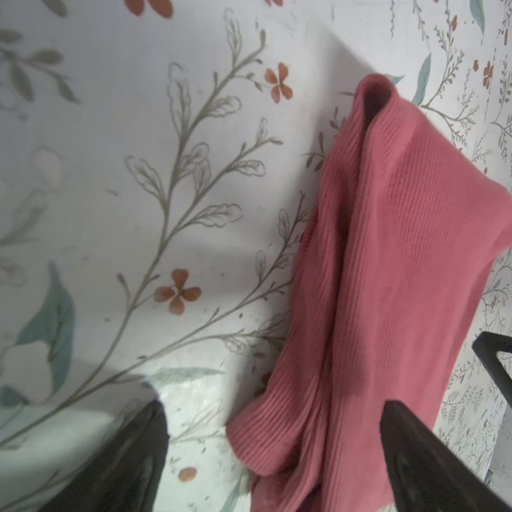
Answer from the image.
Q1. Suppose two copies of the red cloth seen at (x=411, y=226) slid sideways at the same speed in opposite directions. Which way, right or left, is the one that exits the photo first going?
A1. Right

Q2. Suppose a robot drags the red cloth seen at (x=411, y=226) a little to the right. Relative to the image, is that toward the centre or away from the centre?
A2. Away from the centre

